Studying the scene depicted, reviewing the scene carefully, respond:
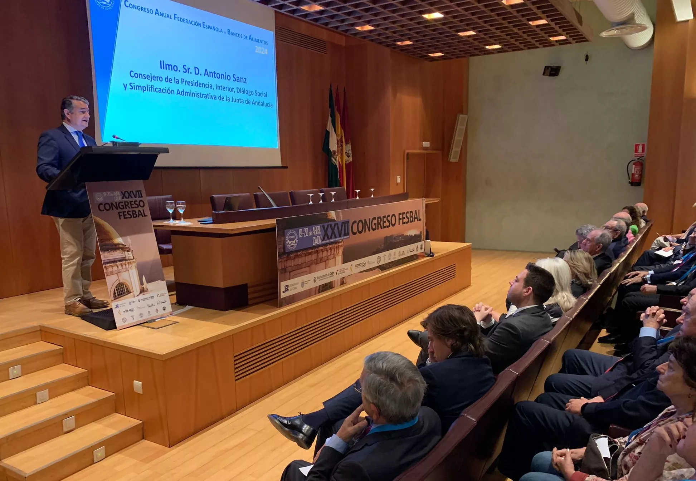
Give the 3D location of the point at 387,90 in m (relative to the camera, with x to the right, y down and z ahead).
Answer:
(0.61, -2.34, 7.71)

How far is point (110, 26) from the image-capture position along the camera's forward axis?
183 inches

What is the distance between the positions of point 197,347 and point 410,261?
2.98 metres

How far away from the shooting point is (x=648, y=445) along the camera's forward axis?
1321 millimetres

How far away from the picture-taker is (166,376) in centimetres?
270

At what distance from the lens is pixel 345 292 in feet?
13.8

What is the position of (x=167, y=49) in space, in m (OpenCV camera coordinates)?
(-1.89, -2.00, 5.18)

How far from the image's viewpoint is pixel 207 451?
2.73 m

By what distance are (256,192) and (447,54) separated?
4046 millimetres

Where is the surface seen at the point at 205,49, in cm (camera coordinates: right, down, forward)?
(-162, -217, 559)

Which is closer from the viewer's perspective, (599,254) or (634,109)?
(599,254)

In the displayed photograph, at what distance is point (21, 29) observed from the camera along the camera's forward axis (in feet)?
13.9

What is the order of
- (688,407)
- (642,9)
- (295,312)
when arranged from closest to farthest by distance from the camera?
(688,407) < (295,312) < (642,9)

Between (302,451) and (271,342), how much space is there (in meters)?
0.91

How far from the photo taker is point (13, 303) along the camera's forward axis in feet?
13.2

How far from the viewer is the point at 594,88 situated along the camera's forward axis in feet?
26.8

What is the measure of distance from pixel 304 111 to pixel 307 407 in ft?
17.1

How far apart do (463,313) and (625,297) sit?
2669mm

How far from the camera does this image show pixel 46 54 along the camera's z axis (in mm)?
4441

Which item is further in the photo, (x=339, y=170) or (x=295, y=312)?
(x=339, y=170)

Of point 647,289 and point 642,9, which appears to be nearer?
point 647,289

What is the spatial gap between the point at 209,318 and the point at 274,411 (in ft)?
2.50

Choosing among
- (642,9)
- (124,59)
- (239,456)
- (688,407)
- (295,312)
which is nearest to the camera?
(688,407)
